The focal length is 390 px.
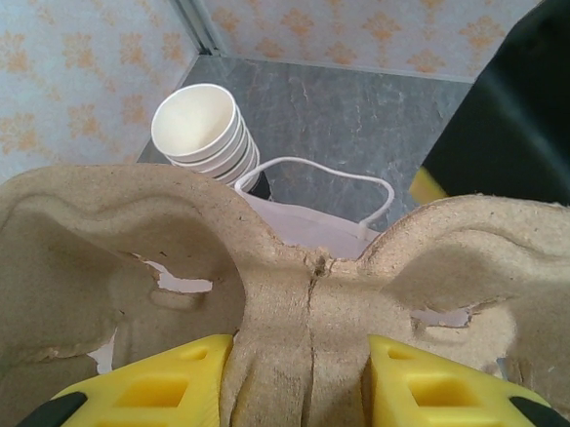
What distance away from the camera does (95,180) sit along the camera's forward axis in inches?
3.54

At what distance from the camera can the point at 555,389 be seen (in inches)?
4.36

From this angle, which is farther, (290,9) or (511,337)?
(290,9)

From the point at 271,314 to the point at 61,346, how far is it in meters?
0.080

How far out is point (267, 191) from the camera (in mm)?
492

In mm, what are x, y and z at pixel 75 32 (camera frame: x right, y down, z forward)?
(-285, -246, 520)

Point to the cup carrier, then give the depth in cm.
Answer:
(305, 288), 7.9 cm

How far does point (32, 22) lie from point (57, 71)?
6.1 cm

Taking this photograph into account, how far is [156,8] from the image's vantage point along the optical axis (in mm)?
632

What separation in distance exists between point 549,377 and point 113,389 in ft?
0.387

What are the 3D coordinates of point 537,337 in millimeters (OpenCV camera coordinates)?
(73, 36, 109)

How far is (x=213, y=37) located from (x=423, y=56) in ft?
1.265

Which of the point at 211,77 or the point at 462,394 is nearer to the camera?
the point at 462,394

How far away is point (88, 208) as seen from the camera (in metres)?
0.093

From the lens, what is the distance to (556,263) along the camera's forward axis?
0.279 feet

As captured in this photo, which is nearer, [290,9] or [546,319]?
[546,319]

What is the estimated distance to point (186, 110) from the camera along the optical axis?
387 mm

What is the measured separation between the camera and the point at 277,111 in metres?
0.604
